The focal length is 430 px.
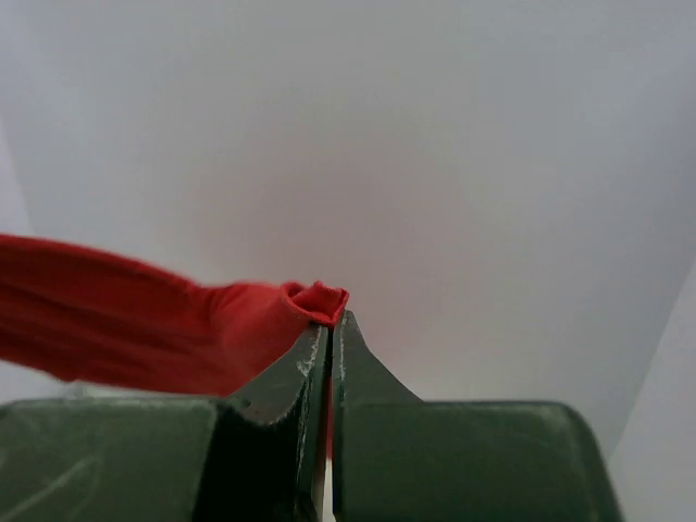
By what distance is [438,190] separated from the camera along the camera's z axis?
624mm

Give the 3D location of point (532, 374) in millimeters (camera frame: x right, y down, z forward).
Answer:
(302, 183, 709)

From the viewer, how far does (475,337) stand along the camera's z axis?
0.711 meters

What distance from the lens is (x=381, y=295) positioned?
2.388 feet

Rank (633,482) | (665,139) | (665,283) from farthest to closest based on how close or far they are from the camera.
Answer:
(633,482) → (665,283) → (665,139)

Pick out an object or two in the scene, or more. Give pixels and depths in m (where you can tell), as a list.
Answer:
- red t-shirt (131, 321)
- plain pale wall (436, 141): 0.596 m

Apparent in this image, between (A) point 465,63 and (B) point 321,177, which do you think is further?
(B) point 321,177

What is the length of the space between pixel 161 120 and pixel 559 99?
598 mm

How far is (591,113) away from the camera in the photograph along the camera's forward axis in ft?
1.740

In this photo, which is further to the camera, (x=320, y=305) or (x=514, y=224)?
(x=514, y=224)

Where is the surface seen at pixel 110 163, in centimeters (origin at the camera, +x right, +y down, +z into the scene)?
(-43.5, -18.2, 77.3)

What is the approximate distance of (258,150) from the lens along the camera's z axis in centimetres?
67.6

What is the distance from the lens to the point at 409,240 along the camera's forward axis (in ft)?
2.200

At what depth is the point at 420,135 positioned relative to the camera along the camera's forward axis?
23.51 inches

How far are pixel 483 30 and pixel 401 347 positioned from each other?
0.501 meters

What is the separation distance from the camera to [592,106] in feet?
1.728

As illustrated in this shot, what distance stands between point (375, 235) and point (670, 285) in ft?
1.382

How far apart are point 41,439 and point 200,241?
2.627ft
